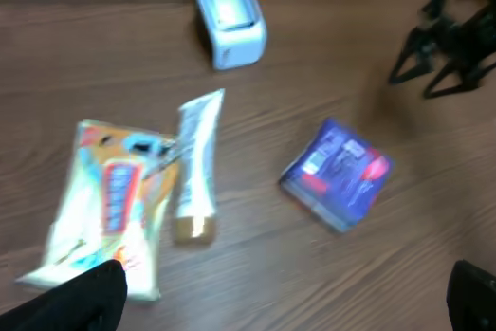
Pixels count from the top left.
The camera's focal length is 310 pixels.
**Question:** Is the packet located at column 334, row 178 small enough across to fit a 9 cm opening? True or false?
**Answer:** False.

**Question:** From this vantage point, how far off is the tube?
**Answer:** 42.8 cm.

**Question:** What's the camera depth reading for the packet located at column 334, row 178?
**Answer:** 43.4 cm.

